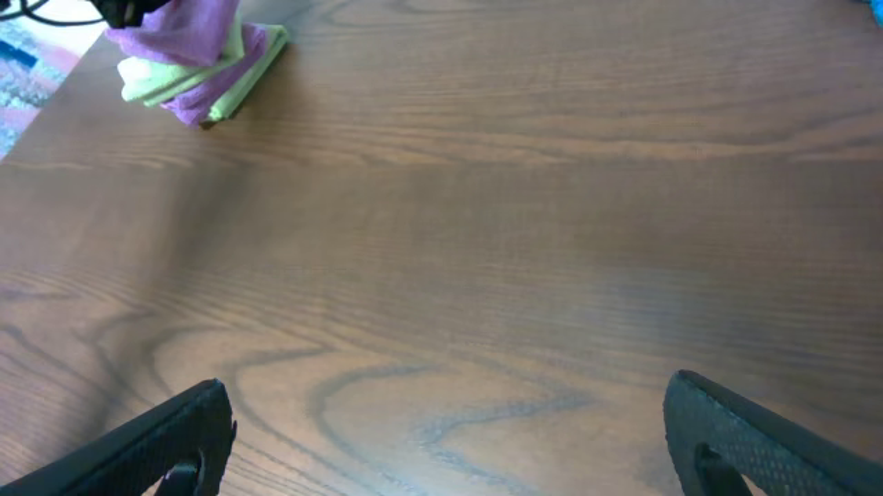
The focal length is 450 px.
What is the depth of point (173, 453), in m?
0.08
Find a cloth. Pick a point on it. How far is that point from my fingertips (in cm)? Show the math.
Where the fingertips would meet: pixel (436, 410), depth: about 9.5 cm
Cloth: pixel (180, 36), depth: about 49.3 cm
Forward = object depth - fingertip depth = 49.3 - 9.5 = 39.8 cm
Right of the fingertips: about -28.6 cm
Down from the fingertips: about -26.9 cm
Straight-line distance = sqrt(forward^2 + right^2 + down^2) = sqrt(39.8^2 + (-28.6)^2 + (-26.9)^2) = 55.9 cm
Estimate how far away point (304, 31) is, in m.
0.60
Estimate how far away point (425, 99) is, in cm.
45.2
